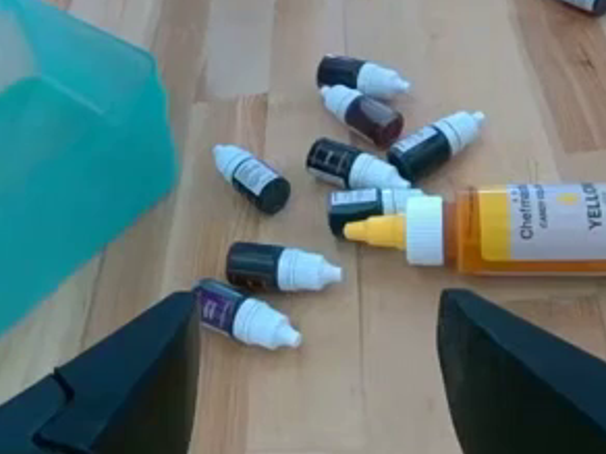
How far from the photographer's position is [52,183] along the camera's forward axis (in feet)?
0.911

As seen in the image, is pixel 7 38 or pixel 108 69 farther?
pixel 7 38

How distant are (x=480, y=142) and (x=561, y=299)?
0.297 feet

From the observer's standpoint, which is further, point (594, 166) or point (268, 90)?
point (268, 90)

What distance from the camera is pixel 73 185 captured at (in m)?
0.288

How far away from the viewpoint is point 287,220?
12.28 inches

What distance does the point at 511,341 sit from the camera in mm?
87

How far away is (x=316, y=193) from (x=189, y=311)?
0.224 metres

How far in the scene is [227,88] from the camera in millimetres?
382

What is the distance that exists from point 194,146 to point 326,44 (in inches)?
3.99

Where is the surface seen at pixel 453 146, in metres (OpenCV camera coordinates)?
(0.067, -0.036, 0.305)

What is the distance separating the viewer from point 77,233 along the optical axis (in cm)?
30.3

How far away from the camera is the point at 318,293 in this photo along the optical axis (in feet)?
0.932

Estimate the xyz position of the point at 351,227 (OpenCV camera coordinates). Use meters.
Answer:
(0.020, 0.000, 0.281)

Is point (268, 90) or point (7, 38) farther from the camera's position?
point (7, 38)

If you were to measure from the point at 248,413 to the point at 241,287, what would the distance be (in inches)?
2.22

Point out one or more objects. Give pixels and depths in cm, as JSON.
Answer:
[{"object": "bigger yellow bottle", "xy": [548, 227], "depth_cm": 24.8}]

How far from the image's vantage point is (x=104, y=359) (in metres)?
0.078
